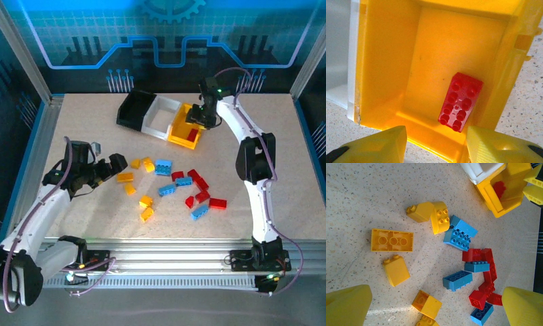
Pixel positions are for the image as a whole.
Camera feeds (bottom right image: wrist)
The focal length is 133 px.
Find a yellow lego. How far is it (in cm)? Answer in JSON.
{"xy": [427, 304], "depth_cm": 22.6}
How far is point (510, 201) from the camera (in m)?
0.365
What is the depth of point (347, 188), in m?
0.178
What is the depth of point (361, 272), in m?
0.191
